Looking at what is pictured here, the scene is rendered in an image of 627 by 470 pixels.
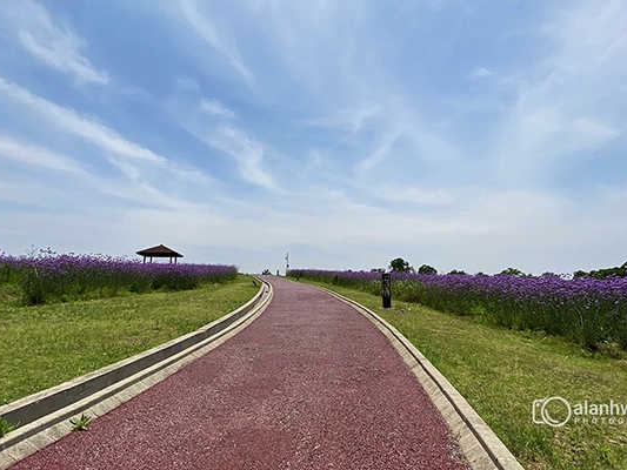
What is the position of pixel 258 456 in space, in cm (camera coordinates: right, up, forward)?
(-45, -182, 339)

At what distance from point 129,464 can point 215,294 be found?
51.0ft

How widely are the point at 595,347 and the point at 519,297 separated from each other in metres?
3.29

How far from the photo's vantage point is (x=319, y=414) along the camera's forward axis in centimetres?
433

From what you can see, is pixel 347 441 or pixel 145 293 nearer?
pixel 347 441

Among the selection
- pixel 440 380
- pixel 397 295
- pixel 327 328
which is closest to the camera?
pixel 440 380

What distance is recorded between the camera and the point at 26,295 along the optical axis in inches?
487

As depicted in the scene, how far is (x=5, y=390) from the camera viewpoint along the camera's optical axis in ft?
14.1

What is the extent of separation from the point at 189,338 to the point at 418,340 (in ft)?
14.5

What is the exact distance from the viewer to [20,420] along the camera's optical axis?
363cm

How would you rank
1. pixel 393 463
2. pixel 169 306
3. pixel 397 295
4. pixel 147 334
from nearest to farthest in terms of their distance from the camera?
pixel 393 463
pixel 147 334
pixel 169 306
pixel 397 295

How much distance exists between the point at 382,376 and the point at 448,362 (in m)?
1.35

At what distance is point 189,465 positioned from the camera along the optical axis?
127 inches

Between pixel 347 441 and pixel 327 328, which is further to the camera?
pixel 327 328

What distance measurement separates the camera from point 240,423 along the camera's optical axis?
4.08m

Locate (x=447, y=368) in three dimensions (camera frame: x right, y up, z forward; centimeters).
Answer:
(200, -200, 611)

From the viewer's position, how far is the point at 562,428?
3947 mm

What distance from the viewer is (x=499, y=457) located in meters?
3.20

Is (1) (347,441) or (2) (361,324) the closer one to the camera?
(1) (347,441)

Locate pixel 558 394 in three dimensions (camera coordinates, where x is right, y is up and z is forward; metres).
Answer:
(3.04, -1.98, 5.05)

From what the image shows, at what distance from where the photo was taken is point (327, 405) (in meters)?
4.59

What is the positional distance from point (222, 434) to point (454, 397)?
2.56 m

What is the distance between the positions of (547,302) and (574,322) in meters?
1.34
